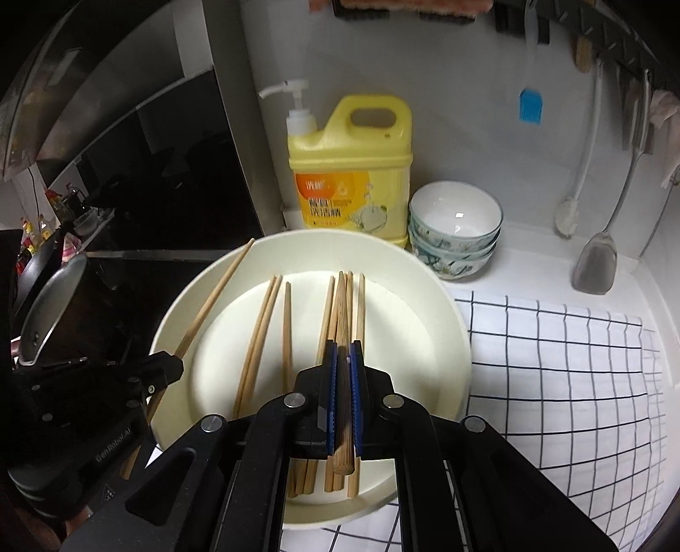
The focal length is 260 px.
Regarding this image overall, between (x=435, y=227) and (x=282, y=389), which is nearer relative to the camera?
(x=282, y=389)

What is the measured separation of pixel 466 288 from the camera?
1.037 ft

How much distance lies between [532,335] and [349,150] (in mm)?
300

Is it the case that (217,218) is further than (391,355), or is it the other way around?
(217,218)

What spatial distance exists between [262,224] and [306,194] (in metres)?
0.102

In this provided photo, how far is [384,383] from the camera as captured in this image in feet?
0.305

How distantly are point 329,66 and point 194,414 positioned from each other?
0.428 metres

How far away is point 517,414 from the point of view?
20.2 centimetres

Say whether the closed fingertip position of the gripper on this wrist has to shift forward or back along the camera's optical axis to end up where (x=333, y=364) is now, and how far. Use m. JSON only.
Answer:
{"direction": "back", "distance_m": 0.027}

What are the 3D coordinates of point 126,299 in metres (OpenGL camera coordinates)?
(-0.350, -0.016, -0.319)

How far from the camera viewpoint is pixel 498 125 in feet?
0.795

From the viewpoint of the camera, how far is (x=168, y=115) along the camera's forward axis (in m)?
0.229

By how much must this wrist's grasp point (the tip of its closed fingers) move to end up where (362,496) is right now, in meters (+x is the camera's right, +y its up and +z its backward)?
(0.014, -0.117, -0.021)

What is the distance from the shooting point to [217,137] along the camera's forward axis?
257 millimetres

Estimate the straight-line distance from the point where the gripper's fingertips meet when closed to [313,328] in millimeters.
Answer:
149

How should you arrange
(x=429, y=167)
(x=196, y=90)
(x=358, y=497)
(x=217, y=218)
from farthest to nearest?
(x=217, y=218)
(x=429, y=167)
(x=196, y=90)
(x=358, y=497)

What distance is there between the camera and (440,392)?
207 mm

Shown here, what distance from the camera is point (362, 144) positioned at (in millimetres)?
240

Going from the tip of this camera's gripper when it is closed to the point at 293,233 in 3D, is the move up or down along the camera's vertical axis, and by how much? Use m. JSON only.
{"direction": "up", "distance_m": 0.102}

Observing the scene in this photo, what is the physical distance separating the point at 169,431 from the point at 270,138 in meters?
0.388

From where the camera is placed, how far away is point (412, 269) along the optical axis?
0.252m

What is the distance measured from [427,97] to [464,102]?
0.048 m

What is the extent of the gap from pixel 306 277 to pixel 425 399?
0.651ft

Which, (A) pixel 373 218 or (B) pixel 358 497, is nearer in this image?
(B) pixel 358 497

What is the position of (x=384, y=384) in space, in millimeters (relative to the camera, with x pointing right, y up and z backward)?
(16, -35, -93)

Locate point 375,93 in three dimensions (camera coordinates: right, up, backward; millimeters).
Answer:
(43, 245, -258)

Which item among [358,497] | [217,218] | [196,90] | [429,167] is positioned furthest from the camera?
[217,218]
